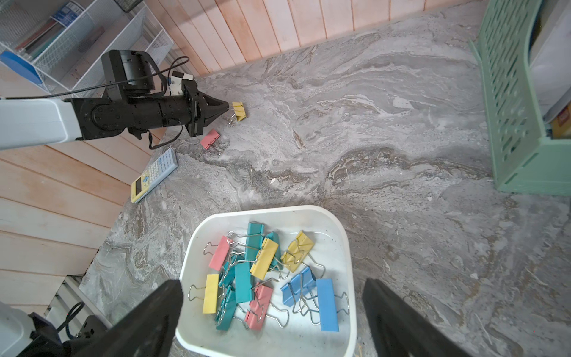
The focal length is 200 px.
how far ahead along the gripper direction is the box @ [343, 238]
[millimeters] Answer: Approx. 110 millimeters
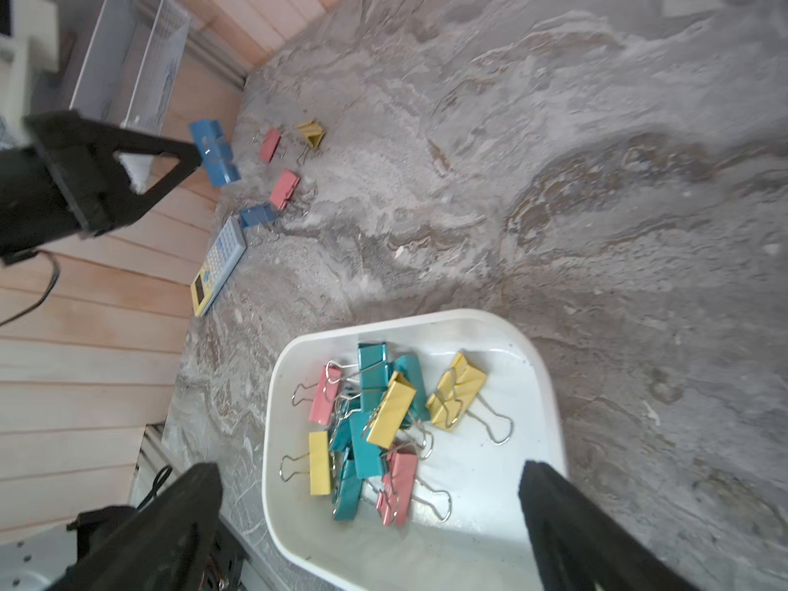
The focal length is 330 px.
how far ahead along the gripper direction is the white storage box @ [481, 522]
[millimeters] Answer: Approx. 79 millimeters
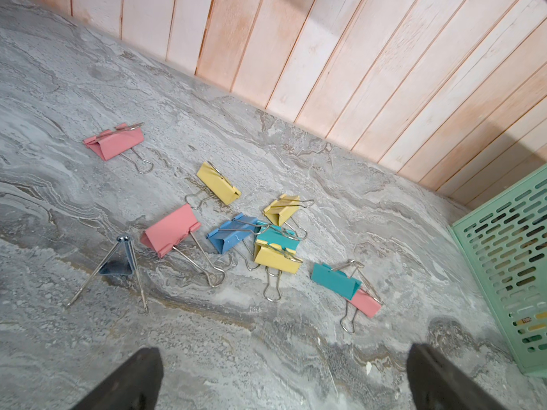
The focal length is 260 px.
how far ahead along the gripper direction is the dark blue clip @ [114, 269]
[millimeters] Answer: Approx. 96 millimeters
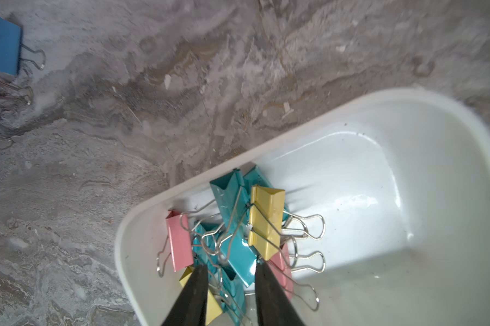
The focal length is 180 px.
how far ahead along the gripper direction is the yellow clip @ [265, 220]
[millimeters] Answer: Approx. 45 millimeters
